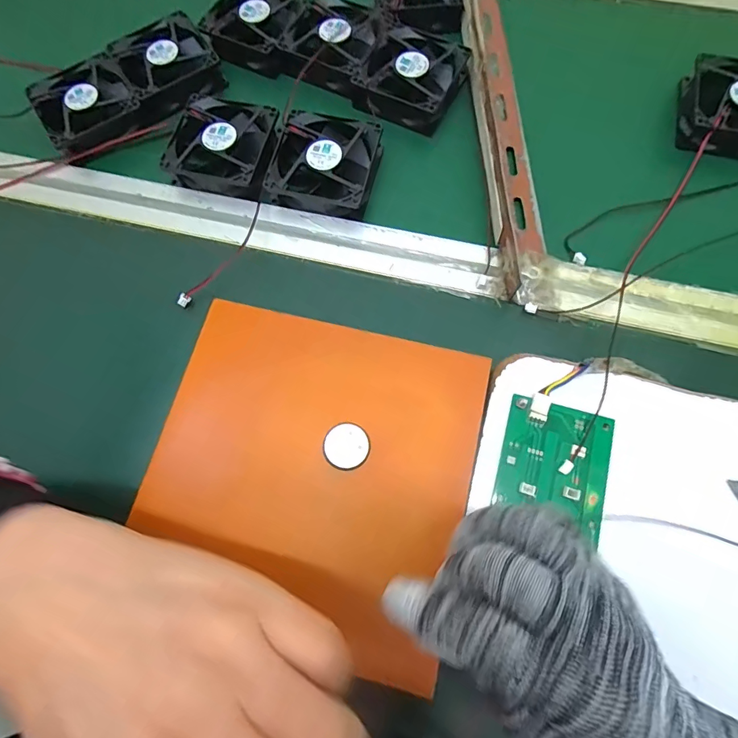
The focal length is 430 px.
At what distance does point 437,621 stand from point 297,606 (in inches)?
2.24

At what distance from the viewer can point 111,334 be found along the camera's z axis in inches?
24.09

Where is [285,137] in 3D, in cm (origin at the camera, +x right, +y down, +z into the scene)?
(-6.9, -19.0, 35.7)

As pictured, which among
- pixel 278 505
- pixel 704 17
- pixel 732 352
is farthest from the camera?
pixel 704 17

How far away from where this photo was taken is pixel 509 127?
0.373 m

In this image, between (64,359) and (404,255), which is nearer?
(404,255)

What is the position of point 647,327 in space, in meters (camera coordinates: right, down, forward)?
(0.204, -0.030, 0.319)

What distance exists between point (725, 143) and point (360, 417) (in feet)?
1.239

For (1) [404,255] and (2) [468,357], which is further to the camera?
(1) [404,255]

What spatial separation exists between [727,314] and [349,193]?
0.966 feet

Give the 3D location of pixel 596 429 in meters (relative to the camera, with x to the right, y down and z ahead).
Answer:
(0.146, 0.039, 0.278)

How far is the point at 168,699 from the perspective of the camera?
0.402 ft

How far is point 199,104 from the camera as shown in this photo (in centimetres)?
36.6

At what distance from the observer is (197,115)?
1.201 ft

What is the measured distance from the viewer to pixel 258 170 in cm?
34.8

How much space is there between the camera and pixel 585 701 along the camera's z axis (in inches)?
5.57

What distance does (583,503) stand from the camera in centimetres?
26.5

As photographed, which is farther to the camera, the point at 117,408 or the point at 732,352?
the point at 117,408

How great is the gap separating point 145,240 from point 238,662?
56.1cm

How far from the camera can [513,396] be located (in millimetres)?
288

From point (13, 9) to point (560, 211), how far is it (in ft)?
2.404

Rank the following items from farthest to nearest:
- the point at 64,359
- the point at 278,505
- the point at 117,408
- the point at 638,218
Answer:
1. the point at 117,408
2. the point at 64,359
3. the point at 638,218
4. the point at 278,505

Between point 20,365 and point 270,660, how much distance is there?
0.528 m
